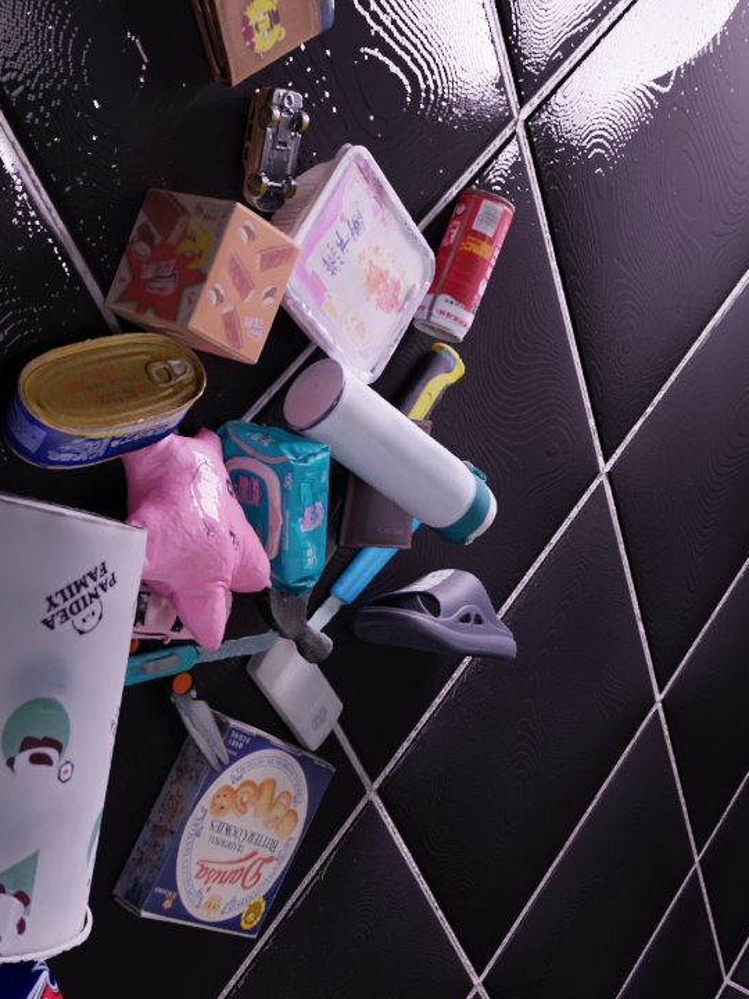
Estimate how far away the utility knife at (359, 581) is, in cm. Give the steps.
Edges: (392, 547), (313, 629)
Actual size parallel to the image plane ≈ 11.0 cm
Size in pixels = √((392 - 313)² + (629 - 547)²) = 114 px
Focal length ≈ 1270 px
Distance = focal length · actual size / size in pixels = 1270 · 11.0 / 114 = 122.5 cm
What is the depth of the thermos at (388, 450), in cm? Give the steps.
Edges: (294, 380), (490, 525)
Actual size parallel to the image plane ≈ 20.9 cm
Size in pixels = √((490 - 294)² + (525 - 380)²) = 244 px
Distance = focal length · actual size / size in pixels = 1270 · 20.9 / 244 = 108.8 cm
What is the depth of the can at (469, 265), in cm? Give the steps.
Edges: (492, 192), (436, 340)
Actual size parallel to the image plane ≈ 14.6 cm
Size in pixels = √((492 - 436)² + (340 - 192)²) = 158 px
Distance = focal length · actual size / size in pixels = 1270 · 14.6 / 158 = 117.4 cm
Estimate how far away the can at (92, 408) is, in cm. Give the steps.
Edges: (3, 423), (206, 373)
Actual size parallel to the image plane ≈ 14.5 cm
Size in pixels = √((206 - 3)² + (423 - 373)²) = 209 px
Distance = focal length · actual size / size in pixels = 1270 · 14.5 / 209 = 88.1 cm
